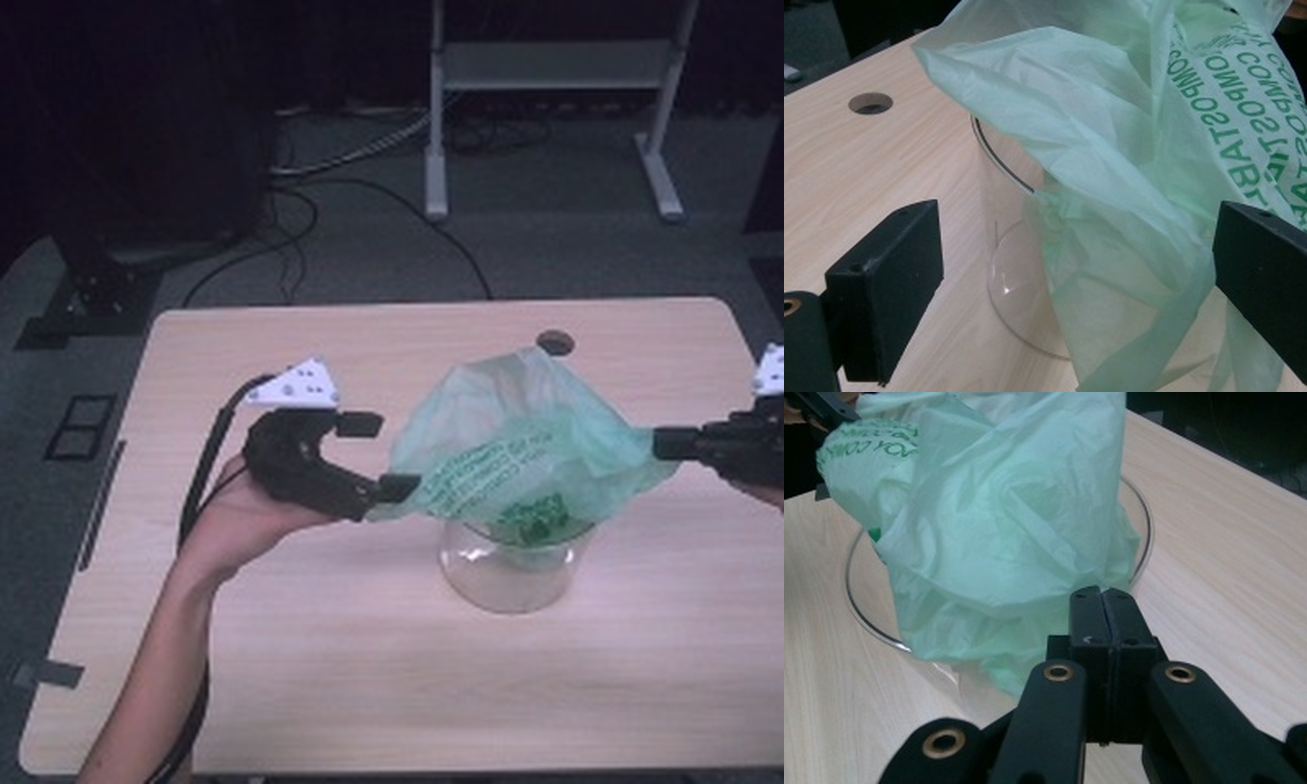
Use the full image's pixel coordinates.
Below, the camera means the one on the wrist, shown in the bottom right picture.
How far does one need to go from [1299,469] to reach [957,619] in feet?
6.539

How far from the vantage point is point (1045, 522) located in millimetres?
119

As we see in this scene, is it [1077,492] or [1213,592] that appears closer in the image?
[1077,492]

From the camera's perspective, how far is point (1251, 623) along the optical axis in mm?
318

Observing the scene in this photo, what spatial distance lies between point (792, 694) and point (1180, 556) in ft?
1.303

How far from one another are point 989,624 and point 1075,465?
67 mm

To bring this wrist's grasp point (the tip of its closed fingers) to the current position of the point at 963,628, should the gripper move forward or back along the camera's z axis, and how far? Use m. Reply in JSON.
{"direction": "forward", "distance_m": 0.027}

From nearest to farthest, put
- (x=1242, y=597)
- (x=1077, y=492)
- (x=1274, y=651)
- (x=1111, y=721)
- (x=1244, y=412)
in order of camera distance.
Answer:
(x=1111, y=721)
(x=1077, y=492)
(x=1274, y=651)
(x=1242, y=597)
(x=1244, y=412)

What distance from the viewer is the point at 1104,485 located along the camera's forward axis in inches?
4.89

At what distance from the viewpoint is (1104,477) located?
0.124 metres

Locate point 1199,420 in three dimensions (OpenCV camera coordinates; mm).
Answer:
(700, -759, 1566)

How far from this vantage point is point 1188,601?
1.121ft

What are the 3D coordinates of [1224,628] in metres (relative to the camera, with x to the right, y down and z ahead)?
(0.165, 0.037, 0.318)

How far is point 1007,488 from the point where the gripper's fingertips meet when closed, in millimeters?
50

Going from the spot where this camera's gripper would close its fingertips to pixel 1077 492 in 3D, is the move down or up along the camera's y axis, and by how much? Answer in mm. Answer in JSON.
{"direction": "up", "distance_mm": 39}

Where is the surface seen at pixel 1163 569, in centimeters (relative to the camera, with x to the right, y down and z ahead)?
(12.6, -2.0, 37.2)

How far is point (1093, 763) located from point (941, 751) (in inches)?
9.23

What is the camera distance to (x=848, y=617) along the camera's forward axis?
376mm

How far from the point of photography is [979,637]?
0.140 metres

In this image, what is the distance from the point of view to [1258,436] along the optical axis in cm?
148.9

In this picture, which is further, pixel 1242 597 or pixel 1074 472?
pixel 1242 597

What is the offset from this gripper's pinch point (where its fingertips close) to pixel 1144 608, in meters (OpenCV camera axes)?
(0.082, 0.013, 0.231)

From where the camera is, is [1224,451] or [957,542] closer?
[957,542]

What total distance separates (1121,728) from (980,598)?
59 millimetres

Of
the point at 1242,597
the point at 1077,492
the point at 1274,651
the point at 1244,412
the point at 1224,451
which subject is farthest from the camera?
the point at 1224,451

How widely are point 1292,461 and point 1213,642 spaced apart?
168.0 centimetres

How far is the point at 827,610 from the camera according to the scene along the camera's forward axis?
38.6cm
